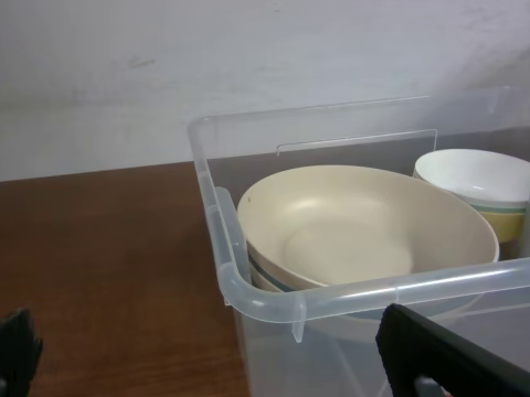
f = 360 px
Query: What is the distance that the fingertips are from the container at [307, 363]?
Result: Around 194 mm, I'd say.
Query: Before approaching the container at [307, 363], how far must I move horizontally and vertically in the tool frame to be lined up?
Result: Shift 69 mm right and 146 mm down.
